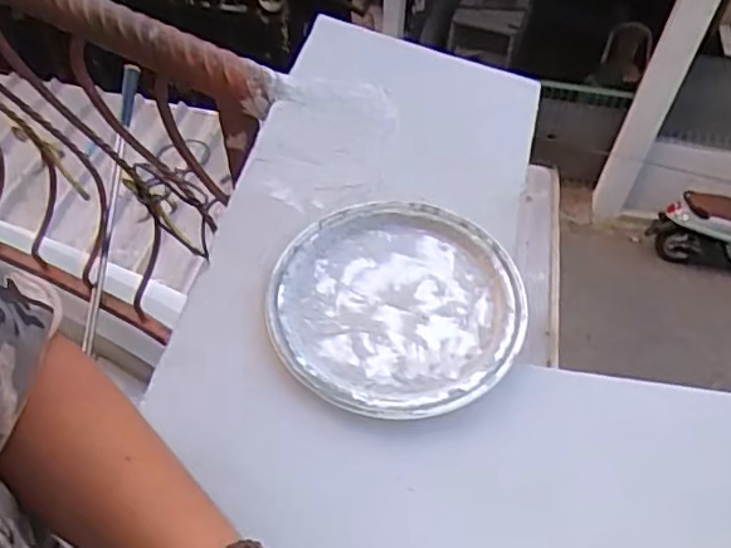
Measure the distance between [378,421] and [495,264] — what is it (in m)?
0.152

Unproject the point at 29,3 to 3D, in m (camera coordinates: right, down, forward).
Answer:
(-0.366, -0.296, 0.763)

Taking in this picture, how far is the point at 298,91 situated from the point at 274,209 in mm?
144

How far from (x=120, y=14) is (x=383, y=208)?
36.2cm

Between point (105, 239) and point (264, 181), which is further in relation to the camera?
point (105, 239)

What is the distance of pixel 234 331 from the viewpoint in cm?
47.8

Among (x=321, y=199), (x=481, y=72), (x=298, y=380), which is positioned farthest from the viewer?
(x=481, y=72)

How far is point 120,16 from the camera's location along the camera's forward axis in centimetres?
69.4

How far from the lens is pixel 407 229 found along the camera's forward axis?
0.543 meters

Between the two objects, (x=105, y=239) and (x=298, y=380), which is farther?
(x=105, y=239)

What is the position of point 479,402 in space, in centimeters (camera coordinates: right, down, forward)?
(7.2, 8.2, 45.0)

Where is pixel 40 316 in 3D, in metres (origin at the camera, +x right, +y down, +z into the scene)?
(-0.166, 0.022, 0.358)

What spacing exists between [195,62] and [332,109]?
0.145 m

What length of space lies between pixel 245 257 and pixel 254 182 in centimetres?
7.9

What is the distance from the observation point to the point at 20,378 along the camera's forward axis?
327 mm

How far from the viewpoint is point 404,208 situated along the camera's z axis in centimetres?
55.0

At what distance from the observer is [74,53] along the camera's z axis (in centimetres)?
80.0

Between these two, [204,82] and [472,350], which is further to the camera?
[204,82]

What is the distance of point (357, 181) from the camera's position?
1.906 feet

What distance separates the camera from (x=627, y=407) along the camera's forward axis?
0.448 meters

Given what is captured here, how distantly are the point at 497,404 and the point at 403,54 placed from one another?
0.362 metres

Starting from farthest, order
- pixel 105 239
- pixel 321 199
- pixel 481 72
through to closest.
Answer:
pixel 105 239
pixel 481 72
pixel 321 199

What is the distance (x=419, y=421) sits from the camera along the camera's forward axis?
1.456ft
